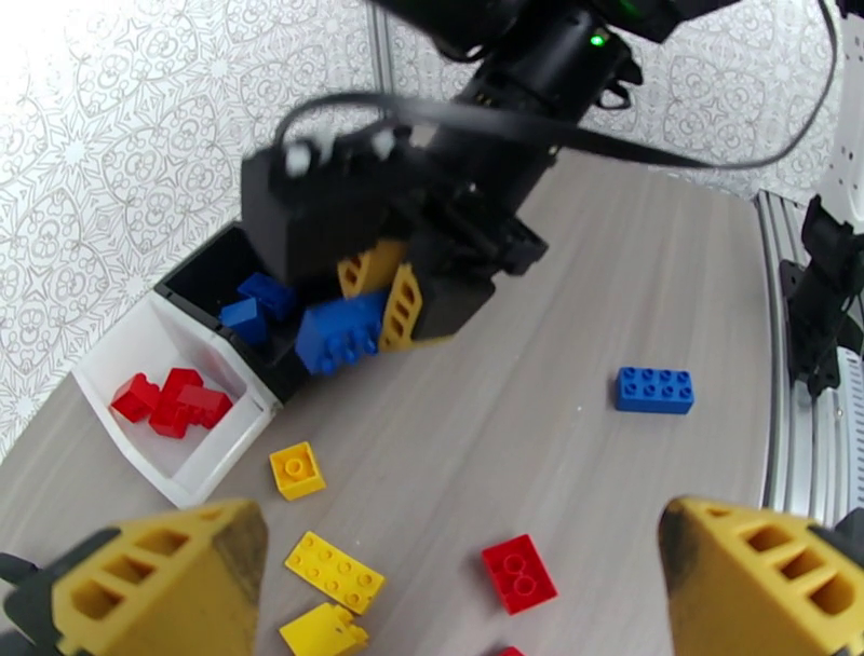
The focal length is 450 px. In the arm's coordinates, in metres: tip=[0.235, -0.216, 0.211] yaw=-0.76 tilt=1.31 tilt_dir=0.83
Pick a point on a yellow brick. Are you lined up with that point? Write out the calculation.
Yellow brick: at (325, 631)
Going straight down, the gripper lands at: (476, 630)
Offset right in the picture: about -0.088 m
Offset up in the picture: about -0.010 m
Picture right, in the arm's axes = (cos(yaw), sin(yaw)) = (cos(-0.76), sin(-0.76)) = (0.725, -0.689)
Picture up, in the arm's axes = (-sin(yaw), cos(yaw)) = (0.689, 0.725)
Move = offset right * picture right + offset up * picture up = -0.088 * (0.725, -0.689) + (-0.010) * (0.689, 0.725) = (-0.071, 0.053) m
New position = tip + move = (0.235, -0.216) + (-0.071, 0.053) = (0.164, -0.163) m
Distance to move = sqrt((-0.071)^2 + 0.053^2) = 0.089 m
Lined up (within 0.02 m)? 0.089 >= 0.02, so no
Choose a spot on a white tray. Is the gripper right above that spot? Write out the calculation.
White tray: at (157, 338)
Going straight down, the gripper lands at: (476, 630)
Offset right in the picture: about -0.306 m
Offset up in the picture: about 0.223 m
Picture right, in the arm's axes = (cos(yaw), sin(yaw)) = (cos(-0.76), sin(-0.76)) = (0.725, -0.689)
Picture up, in the arm's axes = (-sin(yaw), cos(yaw)) = (0.689, 0.725)
Move = offset right * picture right + offset up * picture up = -0.306 * (0.725, -0.689) + 0.223 * (0.689, 0.725) = (-0.068, 0.373) m
New position = tip + move = (0.235, -0.216) + (-0.068, 0.373) = (0.167, 0.157) m
Distance to move = sqrt((-0.068)^2 + 0.373^2) = 0.379 m
Lined up (within 0.02 m)? 0.379 >= 0.02, so no
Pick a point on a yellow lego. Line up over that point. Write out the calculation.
Yellow lego: at (316, 561)
Going straight down, the gripper lands at: (476, 630)
Offset right in the picture: about -0.106 m
Offset up in the picture: about 0.043 m
Picture right, in the arm's axes = (cos(yaw), sin(yaw)) = (cos(-0.76), sin(-0.76)) = (0.725, -0.689)
Picture up, in the arm's axes = (-sin(yaw), cos(yaw)) = (0.689, 0.725)
Move = offset right * picture right + offset up * picture up = -0.106 * (0.725, -0.689) + 0.043 * (0.689, 0.725) = (-0.047, 0.104) m
New position = tip + move = (0.235, -0.216) + (-0.047, 0.104) = (0.188, -0.112) m
Distance to move = sqrt((-0.047)^2 + 0.104^2) = 0.114 m
Already lined up (within 0.02 m)? 0.114 >= 0.02, so no
